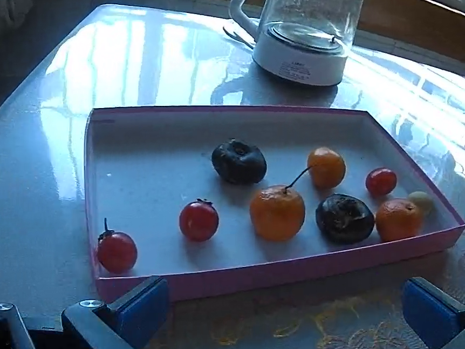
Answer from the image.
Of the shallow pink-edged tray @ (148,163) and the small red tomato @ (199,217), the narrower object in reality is the small red tomato.
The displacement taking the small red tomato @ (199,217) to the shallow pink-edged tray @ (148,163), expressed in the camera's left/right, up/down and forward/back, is 6.0 cm left, 4.1 cm up and 6.1 cm forward.
